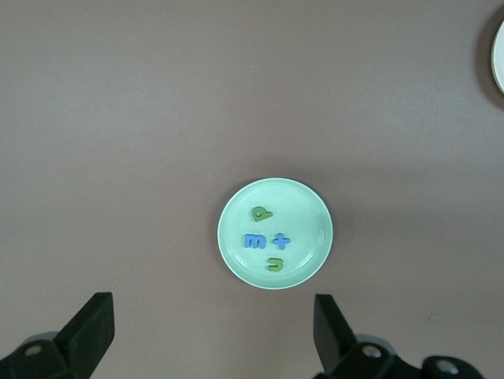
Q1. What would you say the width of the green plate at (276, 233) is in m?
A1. Looks like 0.200 m.

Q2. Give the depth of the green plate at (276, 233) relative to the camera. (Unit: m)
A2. The camera is 0.613 m from the green plate at (276, 233).

